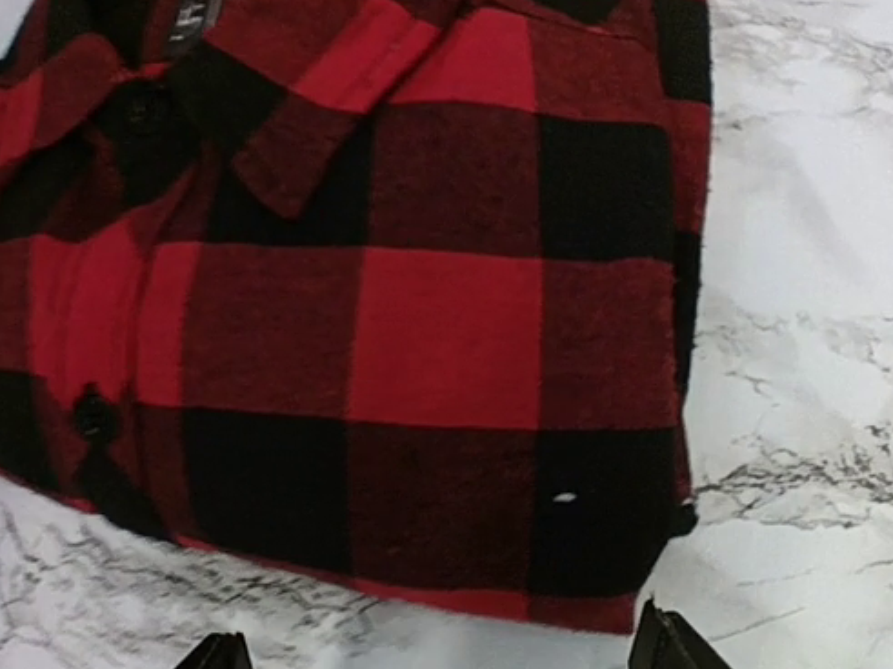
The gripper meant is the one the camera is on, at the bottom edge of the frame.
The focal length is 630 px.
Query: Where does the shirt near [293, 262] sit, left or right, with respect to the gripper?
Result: Left, I think.
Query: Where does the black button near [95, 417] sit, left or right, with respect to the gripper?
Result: Left, I think.
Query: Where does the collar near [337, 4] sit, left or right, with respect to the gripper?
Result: Left, I think.
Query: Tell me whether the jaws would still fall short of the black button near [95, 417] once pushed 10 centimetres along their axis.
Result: no
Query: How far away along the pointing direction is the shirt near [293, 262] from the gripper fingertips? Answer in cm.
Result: Approx. 6.6 centimetres.
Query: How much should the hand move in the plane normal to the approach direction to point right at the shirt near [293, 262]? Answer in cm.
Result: Shift 2.8 centimetres to the left and 4.6 centimetres up.
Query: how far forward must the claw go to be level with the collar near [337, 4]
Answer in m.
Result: It's 0.099 metres.
